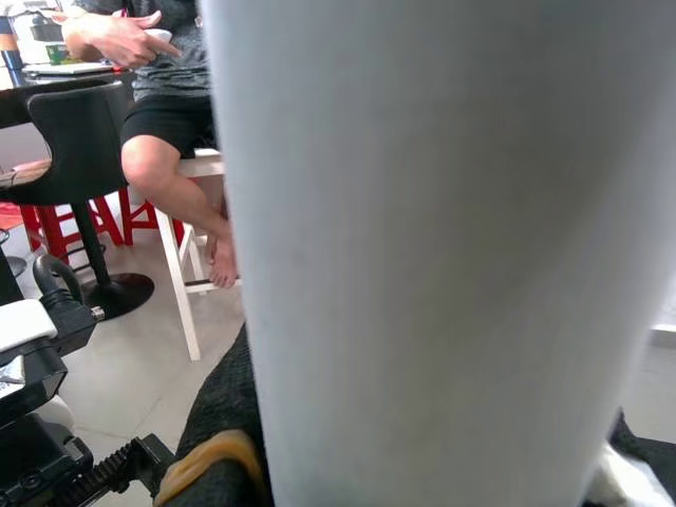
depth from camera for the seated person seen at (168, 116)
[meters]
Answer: Depth: 0.896 meters.
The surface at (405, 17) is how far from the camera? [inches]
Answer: 1.6 inches or so.
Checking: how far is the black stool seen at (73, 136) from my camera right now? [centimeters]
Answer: I'd estimate 96.8 centimeters.
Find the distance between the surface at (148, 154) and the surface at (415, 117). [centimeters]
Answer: Close to 93.0 centimeters.
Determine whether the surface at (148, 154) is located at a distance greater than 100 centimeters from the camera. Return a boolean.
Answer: false
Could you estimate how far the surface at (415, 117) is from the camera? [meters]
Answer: Looks like 0.043 meters.
